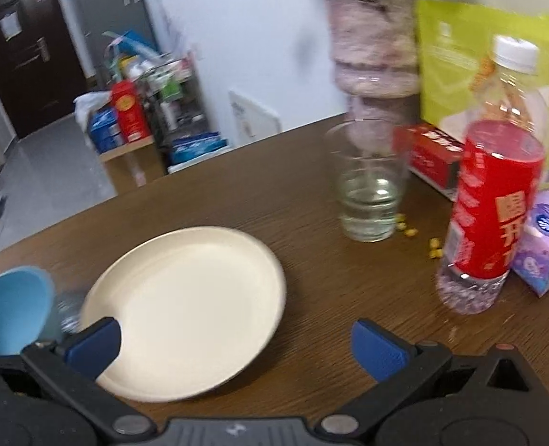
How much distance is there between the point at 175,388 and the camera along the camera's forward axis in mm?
256

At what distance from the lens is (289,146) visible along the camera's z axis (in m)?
0.566

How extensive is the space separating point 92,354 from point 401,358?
9.5 cm

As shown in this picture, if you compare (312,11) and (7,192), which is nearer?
(312,11)

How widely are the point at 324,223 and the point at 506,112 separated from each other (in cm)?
25.1

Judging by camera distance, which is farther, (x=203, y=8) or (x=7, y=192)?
(x=7, y=192)

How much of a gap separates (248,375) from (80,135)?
3.691 metres

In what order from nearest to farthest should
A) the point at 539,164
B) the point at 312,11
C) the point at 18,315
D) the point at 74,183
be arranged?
the point at 539,164, the point at 18,315, the point at 312,11, the point at 74,183

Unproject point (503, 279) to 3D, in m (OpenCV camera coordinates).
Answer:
(0.194, 0.045, 0.251)

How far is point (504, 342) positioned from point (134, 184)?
1.898m

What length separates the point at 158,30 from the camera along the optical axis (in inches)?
88.14

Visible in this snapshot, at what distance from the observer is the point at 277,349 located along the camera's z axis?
287 millimetres

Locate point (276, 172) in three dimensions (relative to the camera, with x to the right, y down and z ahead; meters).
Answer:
(0.003, -0.073, 0.506)

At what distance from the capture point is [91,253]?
0.424 m

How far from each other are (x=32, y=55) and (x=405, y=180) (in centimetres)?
480.0

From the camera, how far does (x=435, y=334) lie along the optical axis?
0.272 m

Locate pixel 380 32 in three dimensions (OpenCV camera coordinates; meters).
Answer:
(0.135, -0.234, 0.378)

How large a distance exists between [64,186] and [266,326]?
8.688ft

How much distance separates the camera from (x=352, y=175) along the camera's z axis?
31.7 centimetres

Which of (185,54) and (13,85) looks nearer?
(185,54)

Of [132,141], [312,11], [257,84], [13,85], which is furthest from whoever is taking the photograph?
[13,85]

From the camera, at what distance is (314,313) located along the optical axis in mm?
312

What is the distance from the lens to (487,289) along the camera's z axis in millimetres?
255
